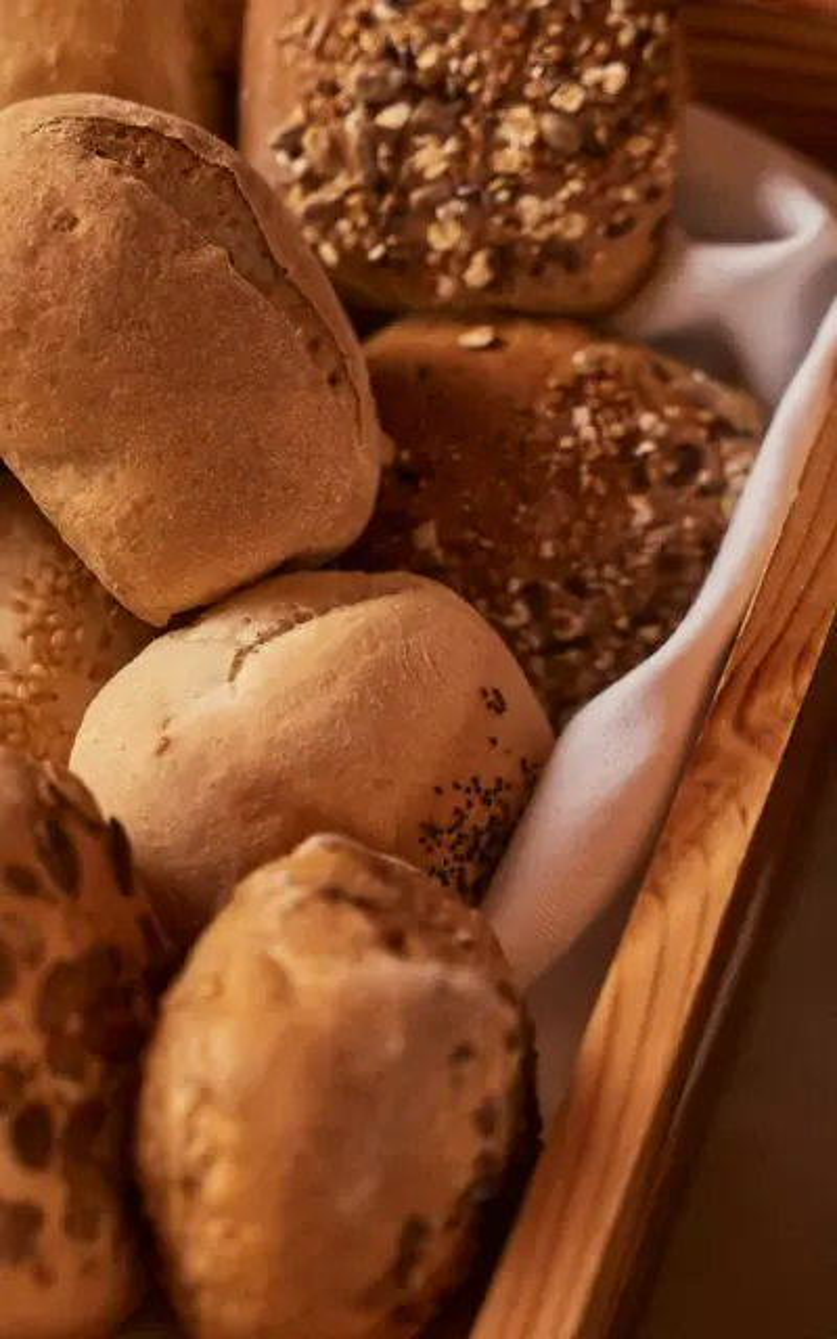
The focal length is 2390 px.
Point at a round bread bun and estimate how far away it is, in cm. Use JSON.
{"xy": [314, 737], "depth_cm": 45.8}
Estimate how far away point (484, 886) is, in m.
0.487
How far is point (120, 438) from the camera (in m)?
0.477
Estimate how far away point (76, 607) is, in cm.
51.0
